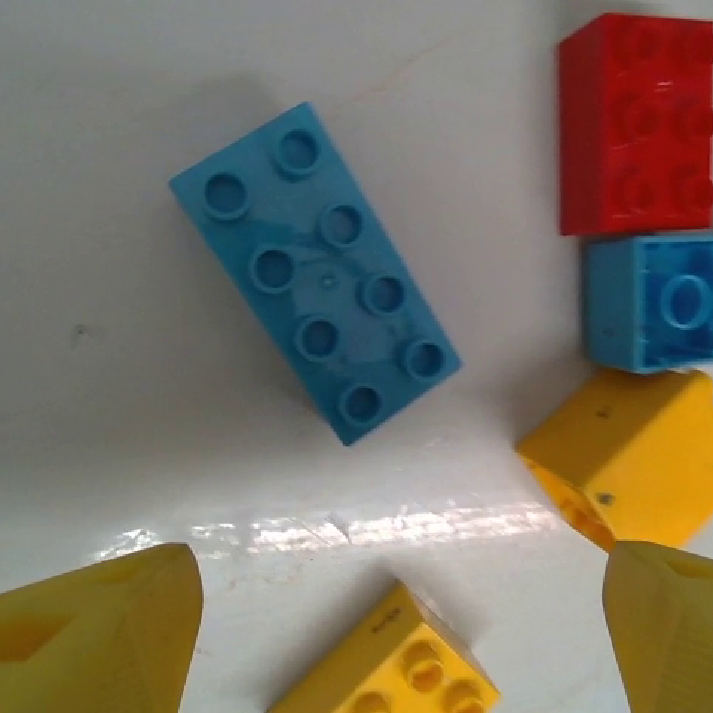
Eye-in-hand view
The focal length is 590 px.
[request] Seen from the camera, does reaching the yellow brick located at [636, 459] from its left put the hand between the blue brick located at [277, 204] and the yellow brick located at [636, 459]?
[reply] yes
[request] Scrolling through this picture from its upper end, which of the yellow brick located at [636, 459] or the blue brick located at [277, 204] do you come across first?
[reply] the blue brick
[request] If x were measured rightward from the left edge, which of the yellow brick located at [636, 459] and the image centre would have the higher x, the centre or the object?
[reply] the object
